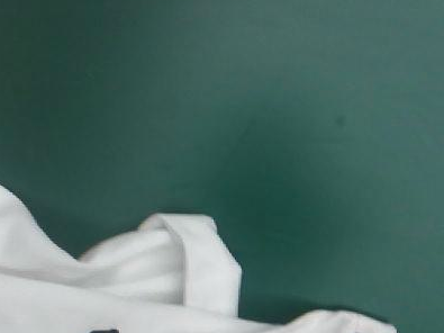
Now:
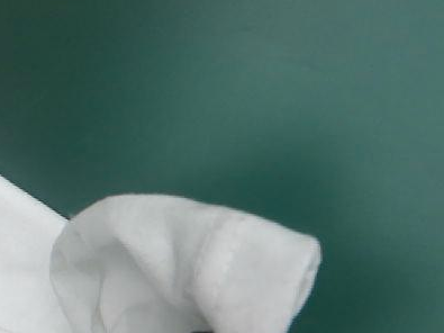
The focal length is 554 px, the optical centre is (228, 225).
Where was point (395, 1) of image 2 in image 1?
out of view
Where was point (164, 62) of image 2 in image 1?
out of view
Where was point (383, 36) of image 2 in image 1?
out of view
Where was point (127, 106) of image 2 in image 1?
out of view
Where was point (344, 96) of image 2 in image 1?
out of view
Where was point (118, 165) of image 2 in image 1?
out of view
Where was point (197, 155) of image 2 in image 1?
out of view
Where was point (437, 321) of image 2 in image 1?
out of view
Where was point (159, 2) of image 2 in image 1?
out of view
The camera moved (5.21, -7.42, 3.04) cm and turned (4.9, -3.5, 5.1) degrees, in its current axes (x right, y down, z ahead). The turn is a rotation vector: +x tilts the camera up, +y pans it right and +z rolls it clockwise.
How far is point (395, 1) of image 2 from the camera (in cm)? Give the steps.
Same point in image 1: out of view, so can't triangulate
Estimated depth ≈ 17.4 cm
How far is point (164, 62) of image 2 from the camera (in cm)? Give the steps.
Same point in image 1: out of view, so can't triangulate
Estimated depth ≈ 18.1 cm
